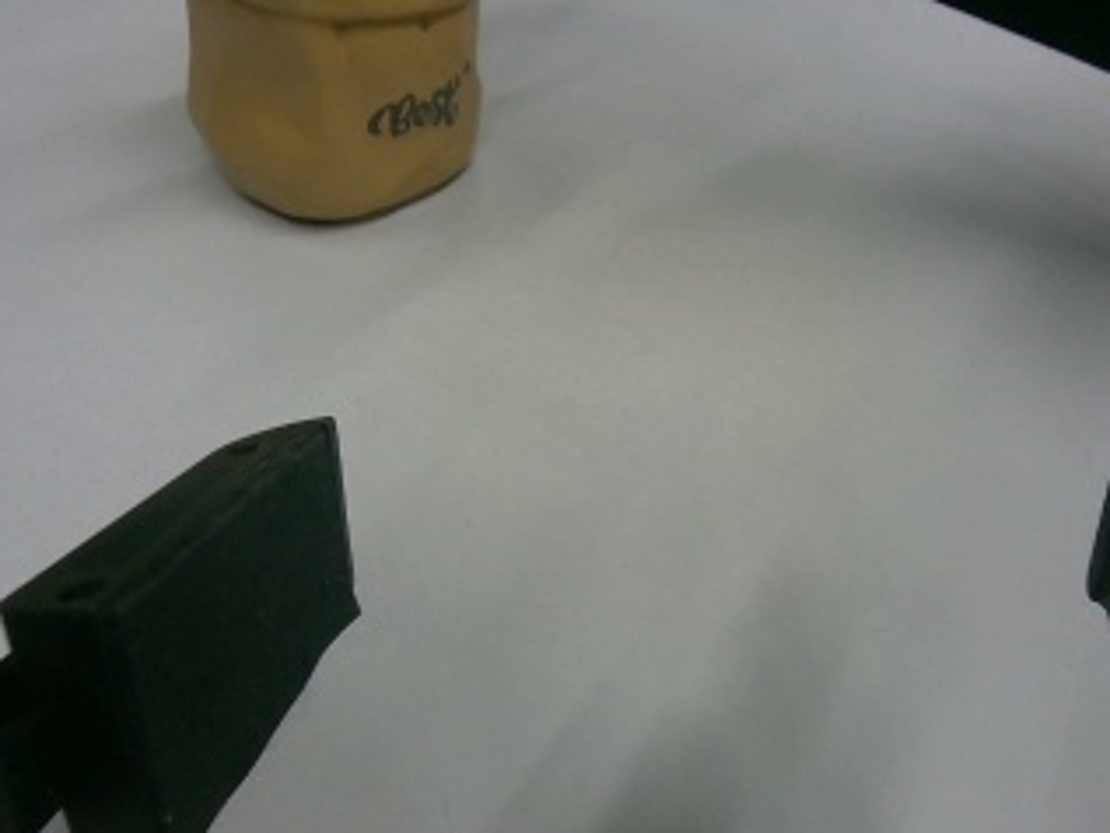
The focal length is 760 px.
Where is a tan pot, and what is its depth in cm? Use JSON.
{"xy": [334, 96], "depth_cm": 19.7}
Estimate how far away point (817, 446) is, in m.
0.21
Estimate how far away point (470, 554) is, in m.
0.17
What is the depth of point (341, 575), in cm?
8.6
